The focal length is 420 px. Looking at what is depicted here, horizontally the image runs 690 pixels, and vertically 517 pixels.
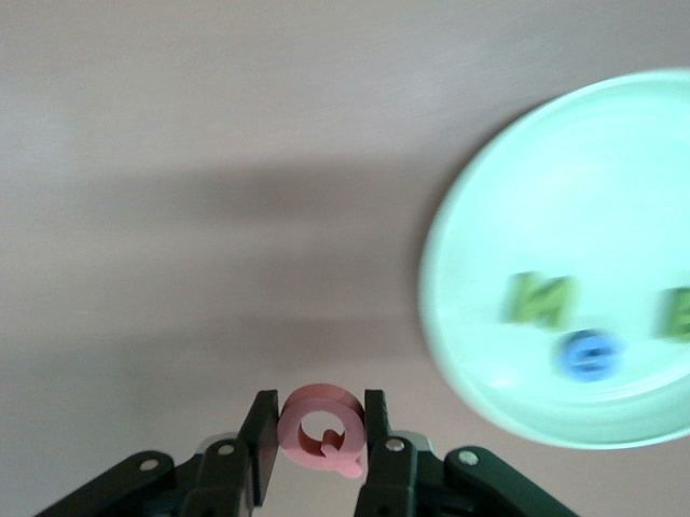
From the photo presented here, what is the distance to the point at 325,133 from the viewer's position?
22.2cm

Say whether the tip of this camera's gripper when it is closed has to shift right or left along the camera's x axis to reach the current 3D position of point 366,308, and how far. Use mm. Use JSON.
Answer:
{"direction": "right", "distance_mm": 22}

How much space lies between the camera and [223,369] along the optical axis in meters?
0.266

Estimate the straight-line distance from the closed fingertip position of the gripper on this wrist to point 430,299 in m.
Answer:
0.084

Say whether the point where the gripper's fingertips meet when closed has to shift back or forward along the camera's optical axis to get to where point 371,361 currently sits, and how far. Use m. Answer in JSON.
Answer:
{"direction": "forward", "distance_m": 0.093}

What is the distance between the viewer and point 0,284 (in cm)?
25.9

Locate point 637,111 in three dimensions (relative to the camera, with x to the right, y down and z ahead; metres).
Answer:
(0.142, -0.073, 0.203)

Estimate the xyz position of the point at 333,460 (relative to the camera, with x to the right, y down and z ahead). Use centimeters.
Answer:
(-0.5, 7.4, 15.3)

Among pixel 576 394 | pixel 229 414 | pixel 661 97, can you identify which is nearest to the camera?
pixel 661 97

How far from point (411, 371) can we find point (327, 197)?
0.118 m

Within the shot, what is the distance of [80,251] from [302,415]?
0.187 metres

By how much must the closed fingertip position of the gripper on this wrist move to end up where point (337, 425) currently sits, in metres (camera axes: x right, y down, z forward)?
(0.005, 0.048, 0.107)

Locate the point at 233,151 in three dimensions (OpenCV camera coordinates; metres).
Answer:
(-0.062, -0.060, 0.228)

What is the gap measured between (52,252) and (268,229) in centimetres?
13.6

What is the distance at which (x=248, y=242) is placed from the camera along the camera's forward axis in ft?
0.794

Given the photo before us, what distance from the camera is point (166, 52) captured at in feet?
0.709

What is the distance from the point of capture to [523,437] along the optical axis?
26.6 cm

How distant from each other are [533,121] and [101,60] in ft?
0.728

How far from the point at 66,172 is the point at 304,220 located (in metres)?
0.140

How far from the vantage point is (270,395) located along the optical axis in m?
0.151

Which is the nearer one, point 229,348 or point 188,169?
point 188,169

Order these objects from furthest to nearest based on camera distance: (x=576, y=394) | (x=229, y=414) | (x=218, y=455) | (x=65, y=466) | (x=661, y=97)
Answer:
(x=65, y=466) → (x=229, y=414) → (x=576, y=394) → (x=661, y=97) → (x=218, y=455)

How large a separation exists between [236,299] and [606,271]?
0.213 metres

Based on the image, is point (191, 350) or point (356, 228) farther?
point (191, 350)

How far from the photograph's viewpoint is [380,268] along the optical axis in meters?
0.241

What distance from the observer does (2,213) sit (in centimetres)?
24.7

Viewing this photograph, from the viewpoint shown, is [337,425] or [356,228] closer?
[356,228]
